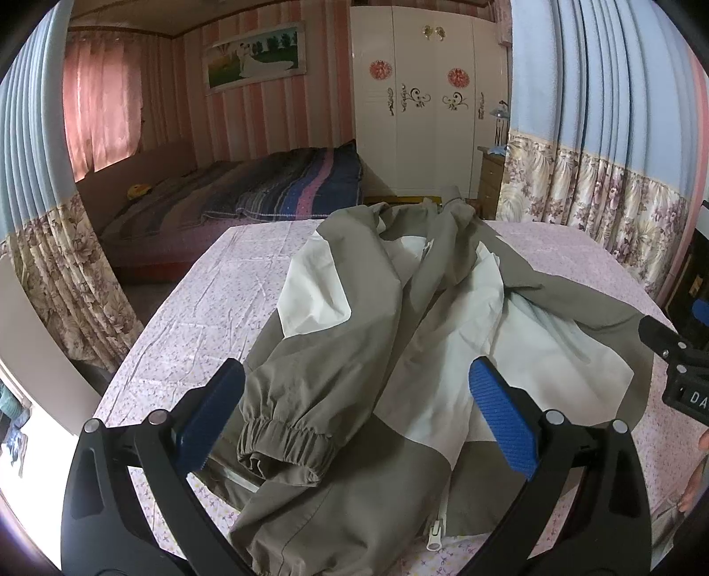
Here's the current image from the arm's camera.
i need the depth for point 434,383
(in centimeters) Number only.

24.4

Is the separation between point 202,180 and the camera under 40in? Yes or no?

No.

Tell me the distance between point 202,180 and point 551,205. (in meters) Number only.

2.612

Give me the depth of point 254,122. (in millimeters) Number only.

2745

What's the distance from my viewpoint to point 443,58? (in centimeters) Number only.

185.7

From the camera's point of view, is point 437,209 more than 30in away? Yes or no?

No.

